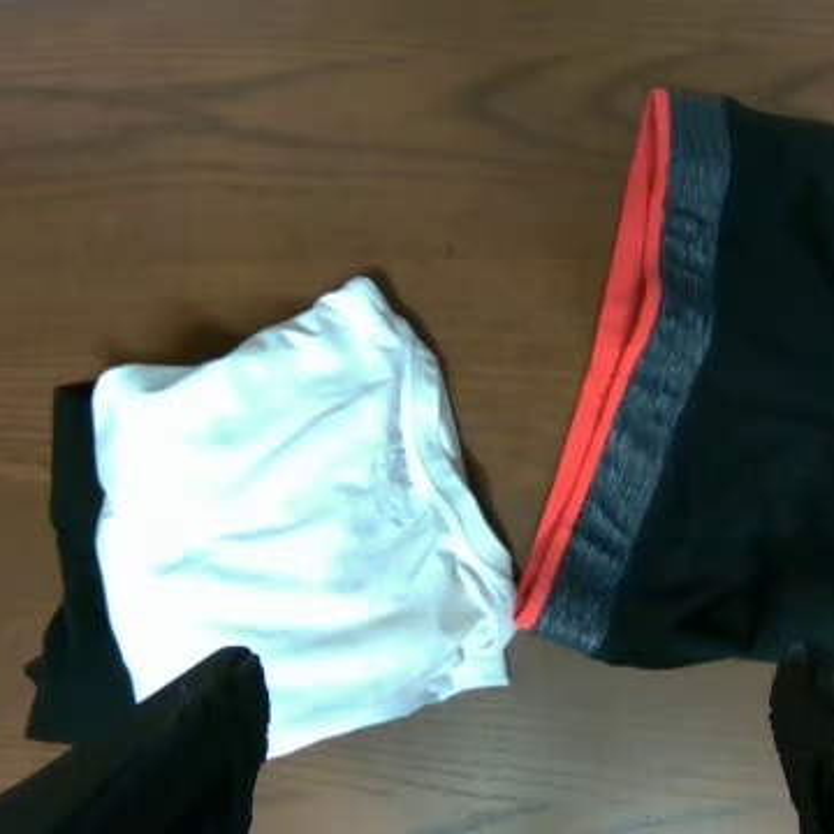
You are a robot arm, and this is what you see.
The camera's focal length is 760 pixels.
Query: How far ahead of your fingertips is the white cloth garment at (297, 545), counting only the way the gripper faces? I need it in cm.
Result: 24.6 cm.
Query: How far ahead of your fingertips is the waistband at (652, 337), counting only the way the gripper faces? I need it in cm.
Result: 35.2 cm.
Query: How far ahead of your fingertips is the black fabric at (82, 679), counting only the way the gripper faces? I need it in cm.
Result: 22.4 cm.
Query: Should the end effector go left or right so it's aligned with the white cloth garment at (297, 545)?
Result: Left.
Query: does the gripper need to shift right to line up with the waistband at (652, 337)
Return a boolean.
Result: True
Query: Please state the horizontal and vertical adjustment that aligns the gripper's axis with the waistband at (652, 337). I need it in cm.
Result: Right 7.7 cm; down 8.2 cm.
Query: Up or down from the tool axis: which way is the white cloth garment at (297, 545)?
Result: Down.
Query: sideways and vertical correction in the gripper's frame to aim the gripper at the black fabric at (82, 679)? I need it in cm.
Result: Left 23.4 cm; down 22.8 cm.
